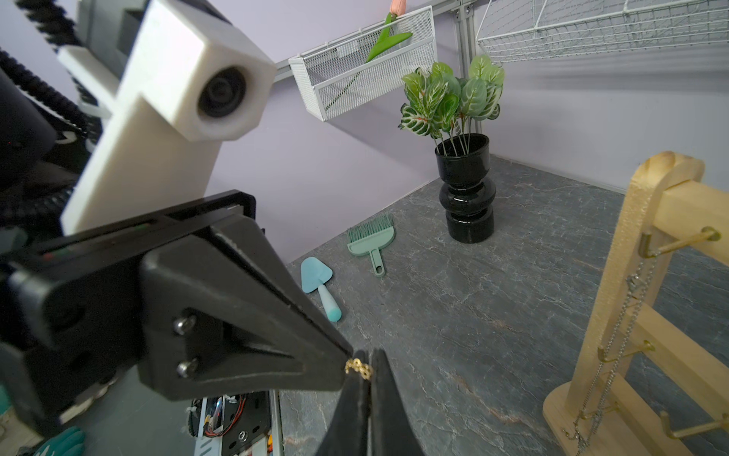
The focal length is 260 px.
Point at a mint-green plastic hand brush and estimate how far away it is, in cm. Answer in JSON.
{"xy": [373, 235], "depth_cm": 62.4}
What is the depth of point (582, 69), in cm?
48.8
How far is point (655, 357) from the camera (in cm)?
16.0
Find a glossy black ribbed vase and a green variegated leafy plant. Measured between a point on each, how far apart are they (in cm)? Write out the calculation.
Glossy black ribbed vase: at (469, 189), depth ≈ 45.9 cm
Green variegated leafy plant: at (449, 100), depth ≈ 38.2 cm
Offset in the image plane ≈ 13.0 cm
Depth offset = 45.9 − 38.2 = 7.7 cm
Distance = √(offset in the image plane² + depth offset²) = √(13.0² + 7.7²) = 15.1 cm
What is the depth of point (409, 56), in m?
0.49
